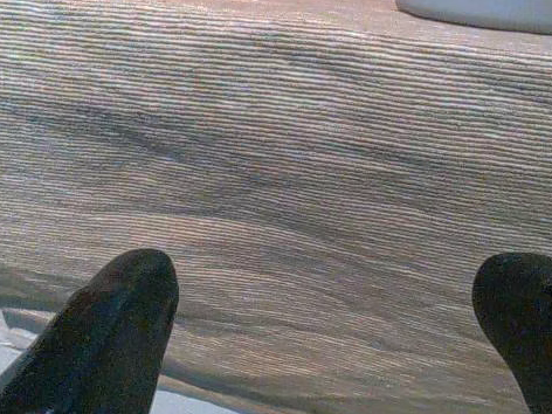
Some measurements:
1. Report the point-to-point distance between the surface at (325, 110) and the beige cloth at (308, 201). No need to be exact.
31 millimeters
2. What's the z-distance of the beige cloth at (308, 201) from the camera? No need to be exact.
154 millimeters
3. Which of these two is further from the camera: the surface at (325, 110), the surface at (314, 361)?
the surface at (314, 361)
